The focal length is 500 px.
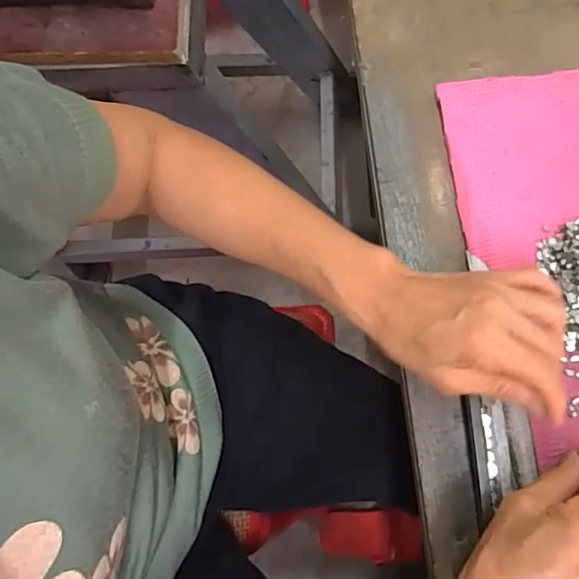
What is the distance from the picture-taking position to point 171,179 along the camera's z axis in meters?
0.355

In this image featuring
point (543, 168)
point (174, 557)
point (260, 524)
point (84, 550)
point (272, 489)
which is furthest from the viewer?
point (260, 524)

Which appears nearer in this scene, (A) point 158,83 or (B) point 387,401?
(A) point 158,83

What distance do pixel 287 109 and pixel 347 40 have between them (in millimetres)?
257

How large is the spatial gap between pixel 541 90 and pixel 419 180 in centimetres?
12.6

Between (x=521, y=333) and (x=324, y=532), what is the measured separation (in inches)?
33.22

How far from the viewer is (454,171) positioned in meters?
0.366

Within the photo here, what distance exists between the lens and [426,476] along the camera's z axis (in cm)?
34.9

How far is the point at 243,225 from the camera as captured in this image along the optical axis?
0.348 m

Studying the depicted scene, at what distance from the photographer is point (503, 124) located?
14.22 inches

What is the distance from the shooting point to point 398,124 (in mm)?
390

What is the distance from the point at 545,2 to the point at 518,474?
0.383 metres

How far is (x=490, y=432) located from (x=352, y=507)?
75.5 centimetres

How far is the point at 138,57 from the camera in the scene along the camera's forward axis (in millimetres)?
490

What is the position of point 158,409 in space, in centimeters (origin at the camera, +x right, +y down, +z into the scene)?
(-9.0, 8.7, 42.7)

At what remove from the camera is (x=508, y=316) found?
10.78 inches

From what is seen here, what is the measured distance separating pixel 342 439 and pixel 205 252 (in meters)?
0.514

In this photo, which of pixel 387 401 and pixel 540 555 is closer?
pixel 540 555

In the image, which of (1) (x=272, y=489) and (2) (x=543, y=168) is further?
(1) (x=272, y=489)

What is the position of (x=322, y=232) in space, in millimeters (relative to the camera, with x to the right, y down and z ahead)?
(26, -40, 336)

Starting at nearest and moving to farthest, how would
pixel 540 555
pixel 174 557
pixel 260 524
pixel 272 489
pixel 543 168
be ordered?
pixel 540 555, pixel 543 168, pixel 174 557, pixel 272 489, pixel 260 524

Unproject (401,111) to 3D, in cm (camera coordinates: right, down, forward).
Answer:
(9.5, -14.9, 39.2)

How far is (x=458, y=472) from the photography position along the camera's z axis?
34.5 centimetres
